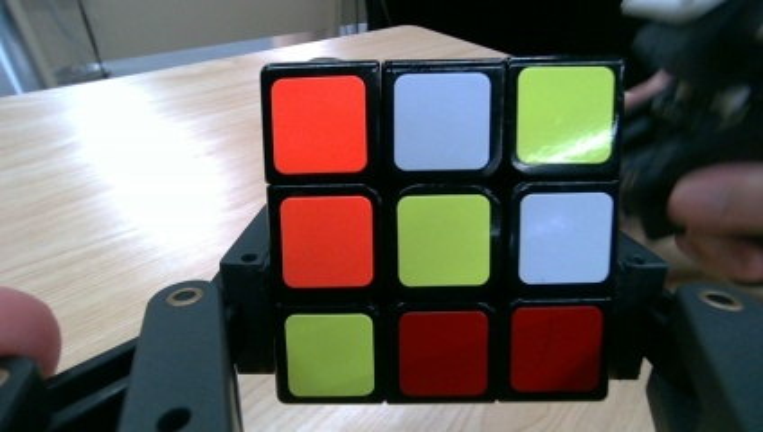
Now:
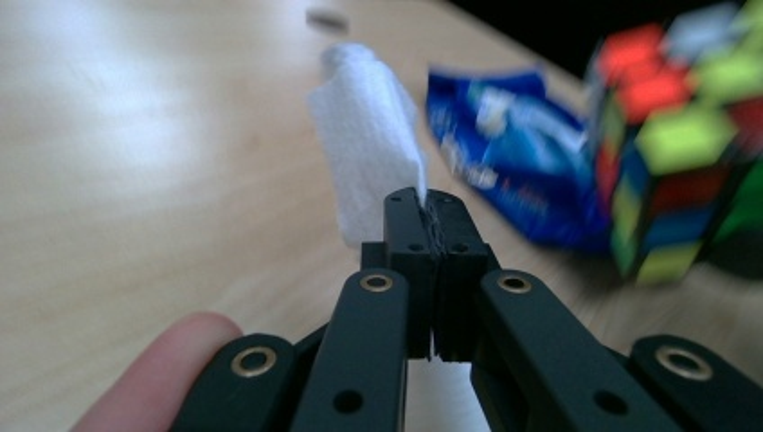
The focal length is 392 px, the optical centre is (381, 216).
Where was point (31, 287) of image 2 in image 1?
[131, 286]
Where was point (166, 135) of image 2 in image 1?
[209, 170]
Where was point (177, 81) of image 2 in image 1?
[210, 130]
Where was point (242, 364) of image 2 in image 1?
on the gripper
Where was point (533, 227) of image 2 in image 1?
hidden
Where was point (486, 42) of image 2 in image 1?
[471, 52]
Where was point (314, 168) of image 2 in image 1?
hidden
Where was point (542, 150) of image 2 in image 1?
hidden
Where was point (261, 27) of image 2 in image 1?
hidden
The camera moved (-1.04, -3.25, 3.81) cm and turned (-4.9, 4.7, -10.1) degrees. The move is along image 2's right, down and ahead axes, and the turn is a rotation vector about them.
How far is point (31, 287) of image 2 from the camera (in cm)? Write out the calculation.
Match in image 1: (131, 286)
Lens distortion: small
With the camera's turn undone = (131, 286) rotated by (4.9, -4.7, 10.1) degrees = (79, 205)
Parallax in y = 205 - 287 = -82 px
Pixels from centre = 205 - 216 = -11 px
Depth = (focal length * move down - pixels from centre * move ahead) / parallax = (392 * (-3.25) - (-11) * 3.81) / (-82) = (-1274 - (-41.91)) / (-82) = -1232.09 / (-82) = 15.0 cm
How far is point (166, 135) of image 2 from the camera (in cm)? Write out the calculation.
Match in image 1: (209, 170)
Lens distortion: small
With the camera's turn undone = (209, 170) rotated by (4.9, -4.7, 10.1) degrees = (180, 99)
Parallax in y = 99 - 135 = -36 px
Pixels from centre = 99 - 216 = -117 px
Depth = (focal length * move down - pixels from centre * move ahead) / parallax = (392 * (-3.25) - (-117) * 3.81) / (-36) = (-1274 - (-445.77)) / (-36) = -828.23 / (-36) = 23.0 cm
